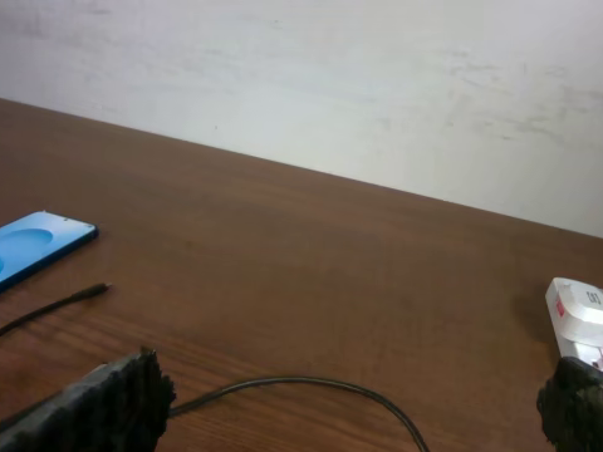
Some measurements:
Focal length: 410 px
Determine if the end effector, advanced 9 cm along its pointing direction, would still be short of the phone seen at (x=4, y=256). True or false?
True
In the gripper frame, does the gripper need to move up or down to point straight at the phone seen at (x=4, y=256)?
Down
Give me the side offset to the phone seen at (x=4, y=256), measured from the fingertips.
Left: 30.9 cm
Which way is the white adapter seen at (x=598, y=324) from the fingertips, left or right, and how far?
Right: 19.4 cm
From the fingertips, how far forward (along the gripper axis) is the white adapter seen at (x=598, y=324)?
19.7 cm
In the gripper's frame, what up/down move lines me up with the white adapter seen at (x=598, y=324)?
Down: 14.1 cm
